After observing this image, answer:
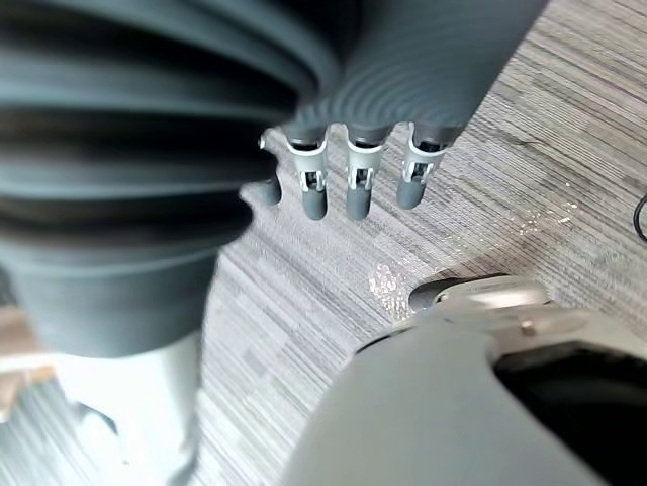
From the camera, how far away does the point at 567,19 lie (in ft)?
1.59

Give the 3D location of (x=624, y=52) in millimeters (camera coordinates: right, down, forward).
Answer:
(481, -316, 457)

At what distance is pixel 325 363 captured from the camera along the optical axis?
597mm

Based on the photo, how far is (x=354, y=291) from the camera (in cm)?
57.0

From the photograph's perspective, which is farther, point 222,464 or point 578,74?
point 222,464

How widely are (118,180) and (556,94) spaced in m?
0.65

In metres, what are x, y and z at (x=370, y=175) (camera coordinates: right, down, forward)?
(0.030, -0.044, 0.169)

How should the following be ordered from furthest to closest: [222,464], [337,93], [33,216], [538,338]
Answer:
[222,464]
[538,338]
[337,93]
[33,216]

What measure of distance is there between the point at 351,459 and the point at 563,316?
5.31 inches

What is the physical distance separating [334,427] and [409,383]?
0.109 feet

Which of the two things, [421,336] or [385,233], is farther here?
[385,233]

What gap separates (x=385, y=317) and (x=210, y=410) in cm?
44.9

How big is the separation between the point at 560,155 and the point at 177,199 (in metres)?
0.61

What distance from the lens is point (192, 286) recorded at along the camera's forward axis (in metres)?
0.07

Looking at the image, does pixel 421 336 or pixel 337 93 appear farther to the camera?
pixel 421 336

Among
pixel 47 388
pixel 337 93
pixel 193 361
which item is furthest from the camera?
pixel 47 388

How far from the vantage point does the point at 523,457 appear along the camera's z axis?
0.08 metres

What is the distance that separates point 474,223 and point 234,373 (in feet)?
1.85

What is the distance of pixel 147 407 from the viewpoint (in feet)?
0.30

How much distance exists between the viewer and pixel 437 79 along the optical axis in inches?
2.88

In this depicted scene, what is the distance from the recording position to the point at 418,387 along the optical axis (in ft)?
0.37

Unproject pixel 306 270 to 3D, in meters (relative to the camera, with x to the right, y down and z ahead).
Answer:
(-0.018, 0.031, 0.600)

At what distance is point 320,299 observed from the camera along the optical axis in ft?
1.94
